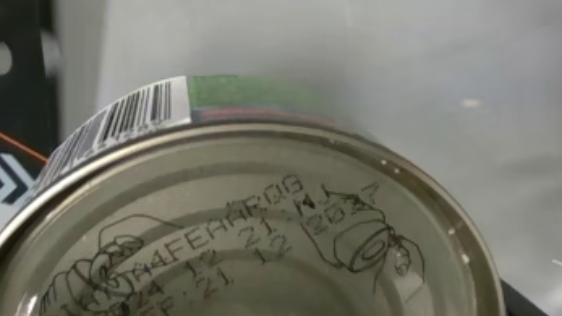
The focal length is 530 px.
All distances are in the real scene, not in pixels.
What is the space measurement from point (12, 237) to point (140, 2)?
0.277ft

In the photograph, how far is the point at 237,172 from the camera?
0.071 m

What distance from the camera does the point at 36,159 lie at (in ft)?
0.442

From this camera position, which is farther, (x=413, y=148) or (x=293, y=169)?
(x=413, y=148)

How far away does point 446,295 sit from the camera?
78 millimetres

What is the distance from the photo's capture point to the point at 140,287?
74 millimetres

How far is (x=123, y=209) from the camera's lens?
7.0cm

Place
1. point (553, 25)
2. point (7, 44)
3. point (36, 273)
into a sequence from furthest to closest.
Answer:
point (553, 25), point (7, 44), point (36, 273)

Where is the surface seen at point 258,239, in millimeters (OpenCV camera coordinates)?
(-3, 11, 75)

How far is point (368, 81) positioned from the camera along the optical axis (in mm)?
148

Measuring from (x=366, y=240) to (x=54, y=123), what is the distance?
96mm

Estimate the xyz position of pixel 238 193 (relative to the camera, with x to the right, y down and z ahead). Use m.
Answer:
(-0.006, 0.005, 0.073)

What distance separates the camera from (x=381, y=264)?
78 mm

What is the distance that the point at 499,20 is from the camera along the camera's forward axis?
14.7cm

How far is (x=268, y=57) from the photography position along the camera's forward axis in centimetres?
14.2

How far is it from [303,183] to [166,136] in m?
0.020

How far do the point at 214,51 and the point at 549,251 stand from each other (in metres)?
0.118

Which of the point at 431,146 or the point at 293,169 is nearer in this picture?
the point at 293,169

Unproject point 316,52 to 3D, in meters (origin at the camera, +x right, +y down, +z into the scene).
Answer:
(0.010, -0.029, 0.144)

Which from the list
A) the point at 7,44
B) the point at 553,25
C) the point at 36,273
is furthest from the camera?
the point at 553,25

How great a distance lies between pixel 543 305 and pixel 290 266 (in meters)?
0.126

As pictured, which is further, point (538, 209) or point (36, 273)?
point (538, 209)
